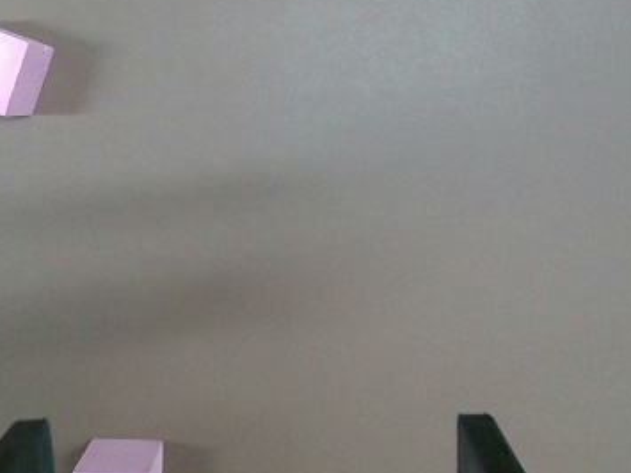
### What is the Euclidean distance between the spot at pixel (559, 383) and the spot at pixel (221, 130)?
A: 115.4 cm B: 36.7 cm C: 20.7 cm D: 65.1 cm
B: 36.7 cm

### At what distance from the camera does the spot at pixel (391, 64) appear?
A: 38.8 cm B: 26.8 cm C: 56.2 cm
C: 56.2 cm

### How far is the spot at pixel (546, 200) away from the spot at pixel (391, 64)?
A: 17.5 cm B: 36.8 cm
A: 17.5 cm

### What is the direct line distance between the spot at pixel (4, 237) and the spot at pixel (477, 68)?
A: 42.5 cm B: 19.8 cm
A: 42.5 cm

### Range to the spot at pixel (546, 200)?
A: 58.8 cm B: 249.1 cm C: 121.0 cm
A: 58.8 cm

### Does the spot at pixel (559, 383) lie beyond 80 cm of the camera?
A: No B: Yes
A: No

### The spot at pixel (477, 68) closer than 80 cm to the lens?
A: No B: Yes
B: Yes

